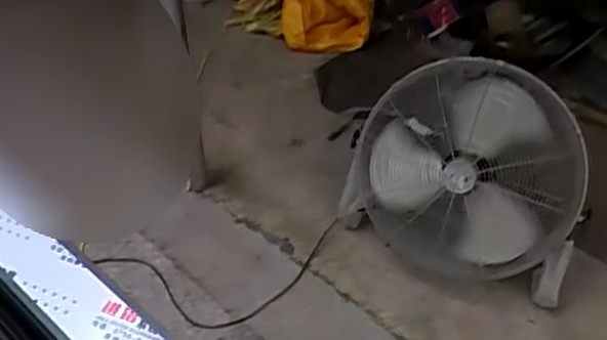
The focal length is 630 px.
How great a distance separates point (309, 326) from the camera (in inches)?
61.08

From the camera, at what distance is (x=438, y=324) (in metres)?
1.531

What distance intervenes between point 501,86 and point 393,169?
33.7 centimetres

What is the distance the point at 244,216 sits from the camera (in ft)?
5.757

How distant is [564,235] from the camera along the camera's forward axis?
4.934ft

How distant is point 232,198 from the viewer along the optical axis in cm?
170.9

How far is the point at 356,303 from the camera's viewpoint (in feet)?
5.101

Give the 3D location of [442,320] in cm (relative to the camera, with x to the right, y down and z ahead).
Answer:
(33.5, 36.2, 152.9)

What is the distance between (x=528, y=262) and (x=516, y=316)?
132mm

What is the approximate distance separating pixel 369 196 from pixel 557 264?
1.580ft

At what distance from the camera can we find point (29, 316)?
1.082 feet

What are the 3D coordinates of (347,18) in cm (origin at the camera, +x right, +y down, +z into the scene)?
(17.2, -59.6, 249.7)

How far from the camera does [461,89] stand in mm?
1589

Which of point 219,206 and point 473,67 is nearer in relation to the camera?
point 473,67

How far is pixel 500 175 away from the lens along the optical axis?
1.499m

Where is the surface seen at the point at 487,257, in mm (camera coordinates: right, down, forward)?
(462, 220, 1591)

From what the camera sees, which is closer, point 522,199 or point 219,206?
point 522,199

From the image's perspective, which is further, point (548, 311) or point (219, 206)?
point (219, 206)

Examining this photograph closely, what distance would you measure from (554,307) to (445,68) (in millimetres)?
635

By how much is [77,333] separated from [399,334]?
1.306 metres

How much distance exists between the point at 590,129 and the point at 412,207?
0.936 m
